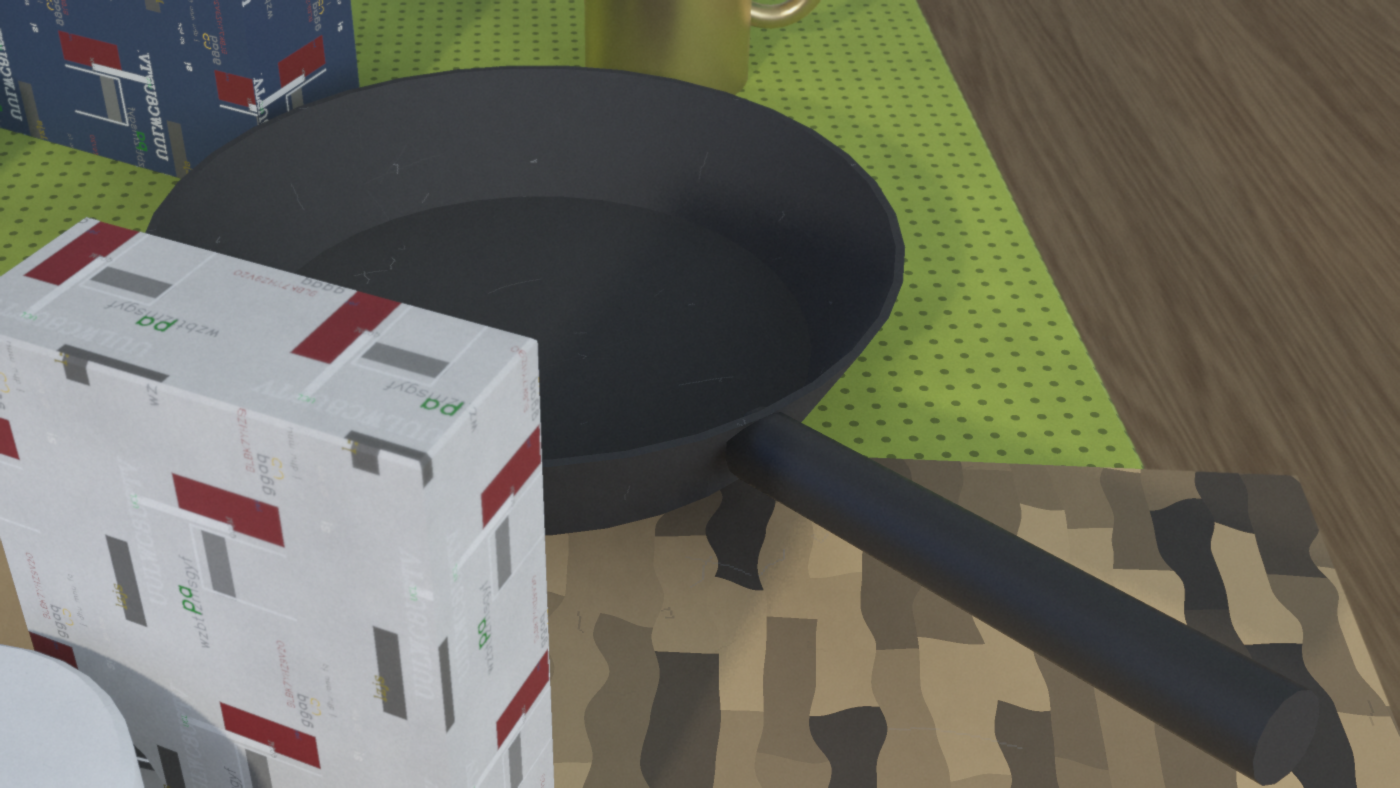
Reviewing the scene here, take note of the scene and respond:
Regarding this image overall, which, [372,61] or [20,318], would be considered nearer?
[20,318]

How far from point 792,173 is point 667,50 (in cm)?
11.9

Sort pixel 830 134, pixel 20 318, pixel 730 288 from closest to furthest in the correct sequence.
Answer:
pixel 20 318 < pixel 730 288 < pixel 830 134

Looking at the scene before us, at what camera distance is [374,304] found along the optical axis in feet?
0.908

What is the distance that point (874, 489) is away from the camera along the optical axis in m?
0.418

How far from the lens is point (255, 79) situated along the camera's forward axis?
0.597 metres

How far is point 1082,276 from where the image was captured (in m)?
1.897

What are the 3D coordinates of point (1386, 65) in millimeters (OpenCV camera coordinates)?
(980, -469, 2374)

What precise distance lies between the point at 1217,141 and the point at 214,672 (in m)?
2.061

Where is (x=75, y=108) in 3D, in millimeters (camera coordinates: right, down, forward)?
(-241, -110, 643)

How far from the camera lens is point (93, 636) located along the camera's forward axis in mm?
304

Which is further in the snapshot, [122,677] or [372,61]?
[372,61]

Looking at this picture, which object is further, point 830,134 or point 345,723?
point 830,134

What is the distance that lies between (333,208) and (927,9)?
201.4cm

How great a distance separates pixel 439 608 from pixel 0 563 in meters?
0.255

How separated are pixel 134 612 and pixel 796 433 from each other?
198 millimetres

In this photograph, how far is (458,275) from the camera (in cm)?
58.2

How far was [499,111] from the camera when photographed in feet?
2.043

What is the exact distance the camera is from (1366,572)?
4.942ft

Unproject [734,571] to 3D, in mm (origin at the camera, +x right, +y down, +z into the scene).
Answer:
(10, 50, 470)

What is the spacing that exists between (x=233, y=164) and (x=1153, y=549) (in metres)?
0.327

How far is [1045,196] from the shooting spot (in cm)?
204.3

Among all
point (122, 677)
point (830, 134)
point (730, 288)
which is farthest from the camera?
point (830, 134)
